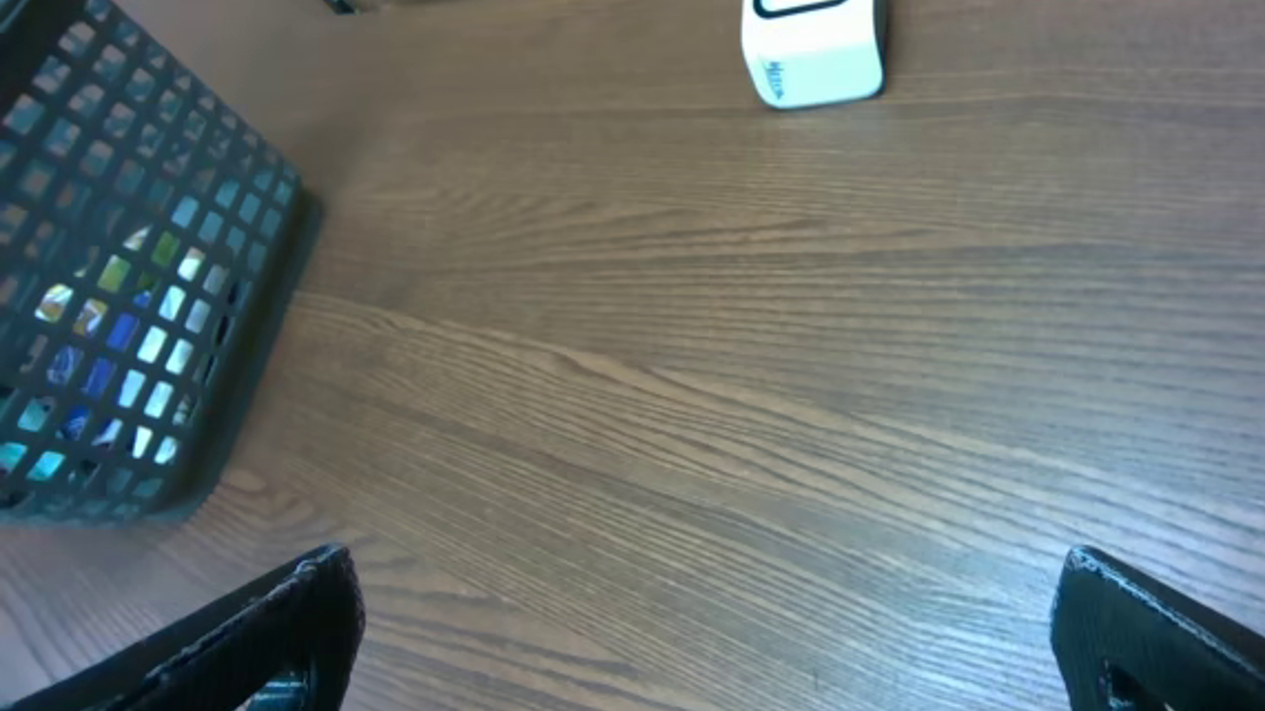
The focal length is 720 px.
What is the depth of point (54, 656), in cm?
58.0
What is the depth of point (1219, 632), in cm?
6.8
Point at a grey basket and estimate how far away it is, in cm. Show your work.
Position in the image: (160, 218)
Endpoints: (158, 45), (158, 517)
Span in pixels = 517 − 45 = 472 px
Real span ≈ 37.6 cm
Distance = focal length × real span ÷ span in pixels = 720 × 37.6 ÷ 472 = 57.4 cm
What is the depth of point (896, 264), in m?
0.423
